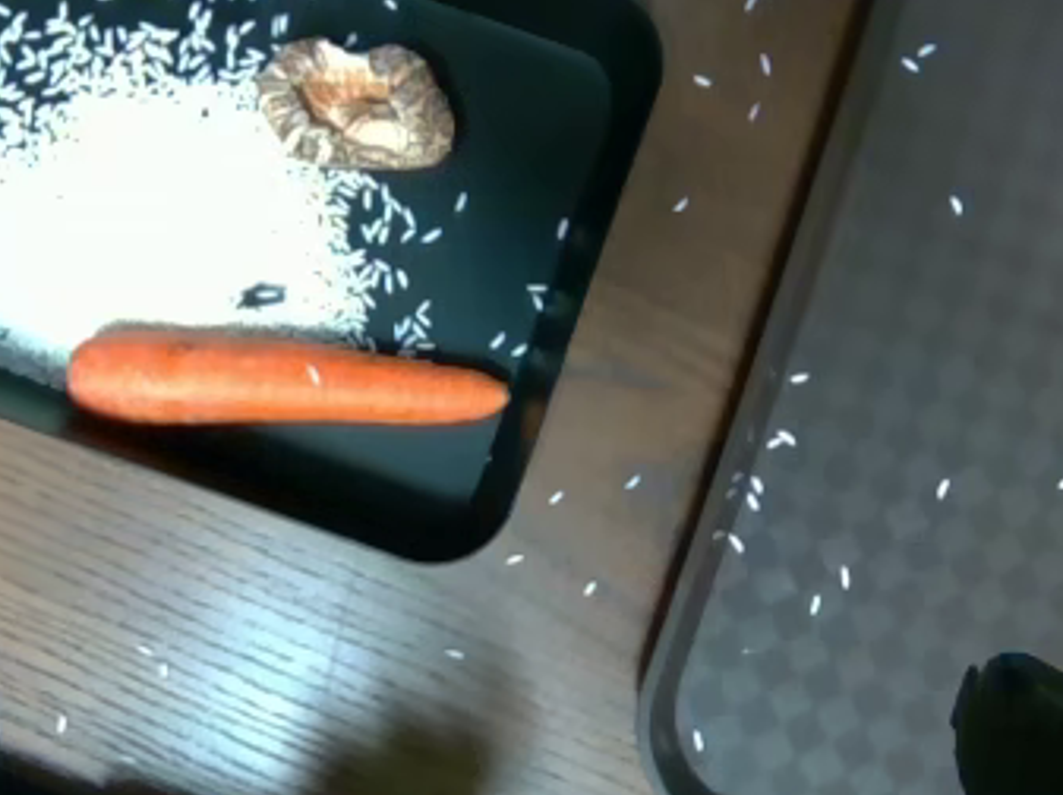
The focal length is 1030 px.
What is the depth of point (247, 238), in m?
0.346
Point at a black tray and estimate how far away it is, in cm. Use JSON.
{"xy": [537, 39], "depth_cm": 35.1}
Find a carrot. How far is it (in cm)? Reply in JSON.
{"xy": [159, 380], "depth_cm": 31.9}
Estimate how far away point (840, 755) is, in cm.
34.3
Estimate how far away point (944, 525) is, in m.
0.345
